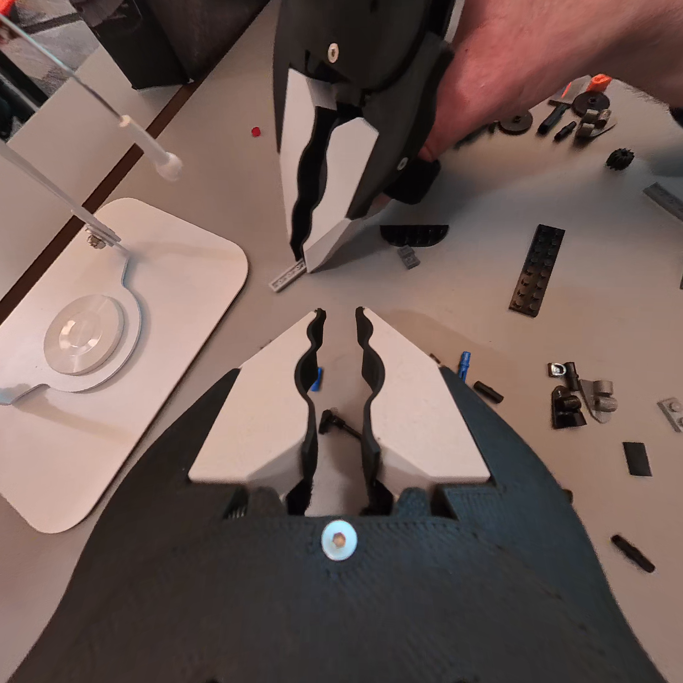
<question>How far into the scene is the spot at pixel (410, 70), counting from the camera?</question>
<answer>103 mm</answer>
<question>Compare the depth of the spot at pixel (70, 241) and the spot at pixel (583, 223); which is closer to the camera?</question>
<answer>The spot at pixel (583, 223)</answer>
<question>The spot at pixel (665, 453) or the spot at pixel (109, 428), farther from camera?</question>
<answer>The spot at pixel (109, 428)</answer>
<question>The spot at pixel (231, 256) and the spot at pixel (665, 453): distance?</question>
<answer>288 mm</answer>
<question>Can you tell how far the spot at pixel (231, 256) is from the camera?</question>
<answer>220 mm</answer>
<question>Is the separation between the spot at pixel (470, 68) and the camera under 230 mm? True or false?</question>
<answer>True</answer>
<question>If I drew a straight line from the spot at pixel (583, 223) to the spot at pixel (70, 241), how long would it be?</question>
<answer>407 mm</answer>
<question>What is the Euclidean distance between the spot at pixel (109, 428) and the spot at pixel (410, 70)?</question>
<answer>255 mm</answer>
